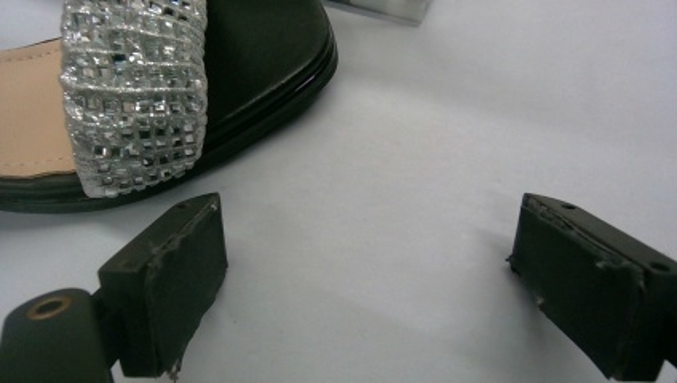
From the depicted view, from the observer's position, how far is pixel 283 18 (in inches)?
5.42

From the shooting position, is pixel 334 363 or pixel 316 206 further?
pixel 316 206

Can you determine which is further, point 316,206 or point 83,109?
point 316,206

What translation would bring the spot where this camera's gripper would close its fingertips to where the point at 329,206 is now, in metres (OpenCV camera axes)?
(-0.012, -0.001, 0.004)

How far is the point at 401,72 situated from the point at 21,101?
5.37 inches

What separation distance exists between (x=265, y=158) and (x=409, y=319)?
73 millimetres

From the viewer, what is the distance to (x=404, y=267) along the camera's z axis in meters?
0.106

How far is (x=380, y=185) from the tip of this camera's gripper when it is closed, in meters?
0.013

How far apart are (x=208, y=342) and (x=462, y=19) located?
17.4cm

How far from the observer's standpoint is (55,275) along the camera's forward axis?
104mm

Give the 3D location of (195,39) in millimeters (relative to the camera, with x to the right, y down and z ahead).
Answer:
(-38, -40, 92)

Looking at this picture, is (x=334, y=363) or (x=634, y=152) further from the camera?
(x=634, y=152)

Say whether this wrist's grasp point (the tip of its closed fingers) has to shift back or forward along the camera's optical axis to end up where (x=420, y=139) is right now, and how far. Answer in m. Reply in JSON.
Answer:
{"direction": "forward", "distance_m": 0.018}

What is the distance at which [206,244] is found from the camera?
0.079m

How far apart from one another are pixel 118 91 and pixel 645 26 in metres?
0.224

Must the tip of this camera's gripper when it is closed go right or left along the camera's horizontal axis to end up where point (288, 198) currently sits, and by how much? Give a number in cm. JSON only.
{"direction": "left", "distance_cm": 2.6}

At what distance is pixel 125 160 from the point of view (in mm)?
89

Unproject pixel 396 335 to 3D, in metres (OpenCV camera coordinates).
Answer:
(0.016, 0.040, 0.096)

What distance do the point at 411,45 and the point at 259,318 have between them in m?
0.132

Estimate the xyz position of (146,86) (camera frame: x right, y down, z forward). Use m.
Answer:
(-0.046, -0.025, 0.082)

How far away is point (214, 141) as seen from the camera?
0.112 meters

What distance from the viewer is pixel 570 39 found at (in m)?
0.162

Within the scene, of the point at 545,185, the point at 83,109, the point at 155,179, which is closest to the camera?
the point at 83,109

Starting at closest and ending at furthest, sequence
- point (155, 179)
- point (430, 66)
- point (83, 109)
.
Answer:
point (83, 109) < point (155, 179) < point (430, 66)

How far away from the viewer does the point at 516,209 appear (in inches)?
4.56

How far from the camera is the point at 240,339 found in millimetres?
95

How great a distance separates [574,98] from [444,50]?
2.26 inches
